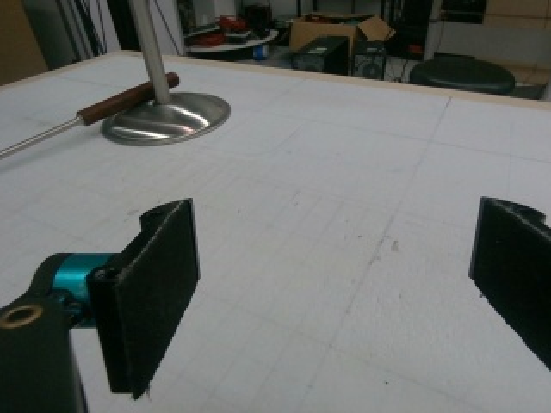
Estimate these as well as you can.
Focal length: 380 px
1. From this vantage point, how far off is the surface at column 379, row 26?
100.8 in
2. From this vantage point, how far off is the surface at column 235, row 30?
120.5 in
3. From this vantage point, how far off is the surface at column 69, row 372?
1.9 in
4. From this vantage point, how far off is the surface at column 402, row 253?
9.6 in
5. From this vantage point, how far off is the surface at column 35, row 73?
72.3 in
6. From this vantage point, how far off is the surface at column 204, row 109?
17.4 in
